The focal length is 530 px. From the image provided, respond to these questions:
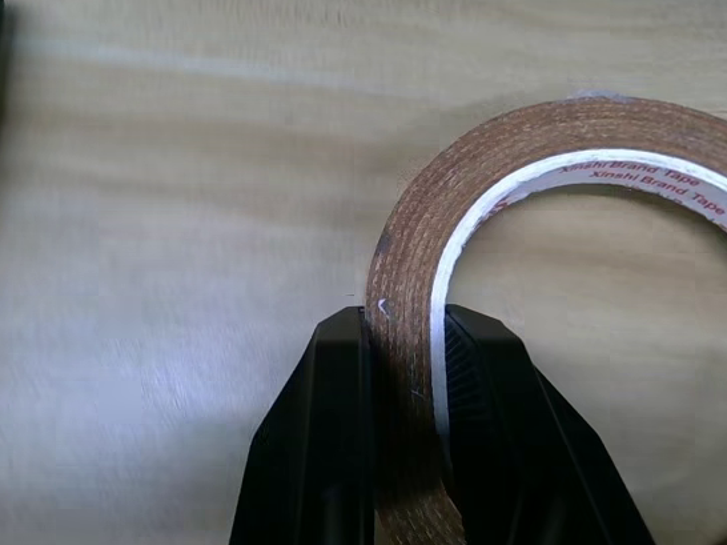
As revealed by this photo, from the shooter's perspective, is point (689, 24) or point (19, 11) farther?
point (689, 24)

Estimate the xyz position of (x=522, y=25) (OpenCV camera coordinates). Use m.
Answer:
(0.041, -0.063, 0.135)

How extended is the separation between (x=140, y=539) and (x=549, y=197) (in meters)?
0.106

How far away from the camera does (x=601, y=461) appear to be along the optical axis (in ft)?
0.208

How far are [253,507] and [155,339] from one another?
53 mm

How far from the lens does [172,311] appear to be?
102 mm

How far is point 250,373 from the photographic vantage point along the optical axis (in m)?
0.101

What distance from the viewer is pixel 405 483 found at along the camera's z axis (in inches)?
3.32

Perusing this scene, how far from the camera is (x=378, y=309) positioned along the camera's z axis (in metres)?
0.091

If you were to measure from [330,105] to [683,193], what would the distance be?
0.078 meters

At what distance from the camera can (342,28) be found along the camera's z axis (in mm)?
129

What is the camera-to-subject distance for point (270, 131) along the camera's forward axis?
0.118 metres

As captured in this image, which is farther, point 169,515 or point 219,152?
point 219,152

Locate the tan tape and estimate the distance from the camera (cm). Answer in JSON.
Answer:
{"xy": [553, 167], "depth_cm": 10.2}

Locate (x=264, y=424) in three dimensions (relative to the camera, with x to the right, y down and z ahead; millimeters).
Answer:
(-13, 20, 68)

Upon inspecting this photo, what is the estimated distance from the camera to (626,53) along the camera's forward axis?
0.136m

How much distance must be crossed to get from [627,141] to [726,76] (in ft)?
0.200
